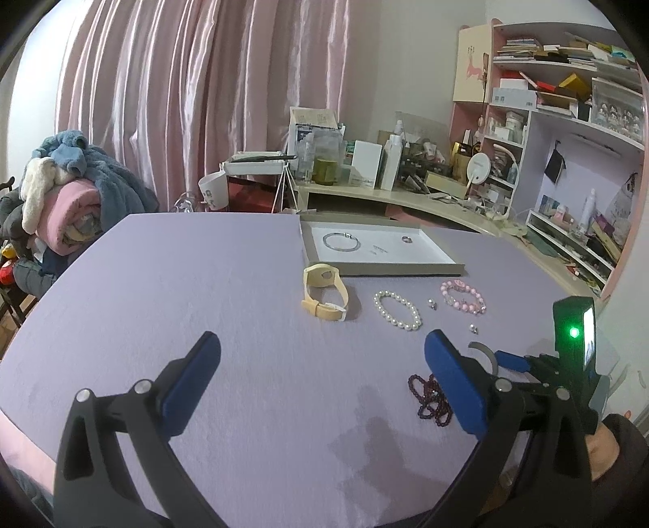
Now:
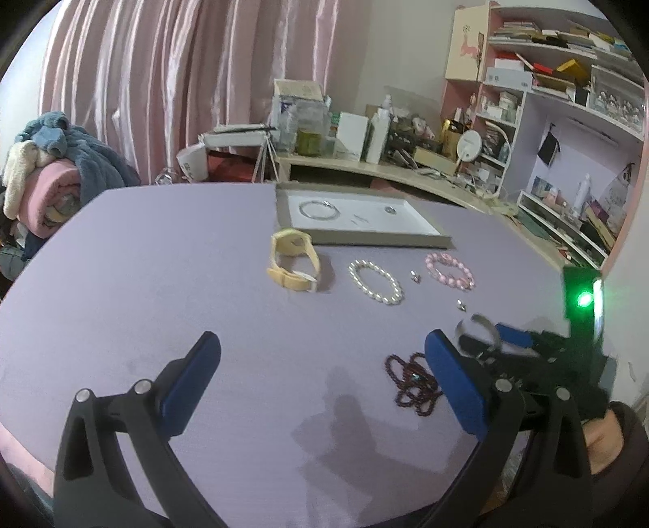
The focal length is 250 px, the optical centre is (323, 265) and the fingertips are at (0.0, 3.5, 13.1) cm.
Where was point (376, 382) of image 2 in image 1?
[400, 399]
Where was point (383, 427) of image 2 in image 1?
[406, 437]
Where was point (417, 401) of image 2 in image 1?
[437, 413]
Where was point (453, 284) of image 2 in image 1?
[466, 309]
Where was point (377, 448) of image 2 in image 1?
[403, 455]
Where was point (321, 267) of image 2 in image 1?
[349, 298]
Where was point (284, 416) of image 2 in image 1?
[321, 430]
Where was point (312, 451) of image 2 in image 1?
[346, 459]
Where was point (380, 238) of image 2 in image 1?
[399, 268]
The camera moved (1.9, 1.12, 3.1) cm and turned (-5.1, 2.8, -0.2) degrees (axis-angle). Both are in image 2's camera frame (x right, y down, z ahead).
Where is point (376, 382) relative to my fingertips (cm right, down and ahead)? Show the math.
Same point in image 1: (400, 399)
Lens distortion: too large to triangulate
Depth: about 19.5 cm
Right of the camera: about 4.5 cm
Down from the camera: about 10.1 cm
From the fingertips = (right, down, depth) - fingertips = (4.5, 10.1, 19.5) - (0.0, 3.5, 13.1) = (4.5, 6.6, 6.4) cm
Would closing now pinch that exact spot? no
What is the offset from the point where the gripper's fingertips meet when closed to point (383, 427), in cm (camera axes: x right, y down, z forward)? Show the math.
Same point in image 1: (406, 437)
Lens distortion: too large to triangulate
Depth: about 16.1 cm
Right of the camera: about 4.7 cm
Down from the camera: about 12.7 cm
From the fingertips = (right, down, depth) - fingertips = (4.7, 12.7, 16.1) - (0.0, 3.5, 13.1) = (4.7, 9.2, 3.0) cm
Would closing now pinch that exact spot? no
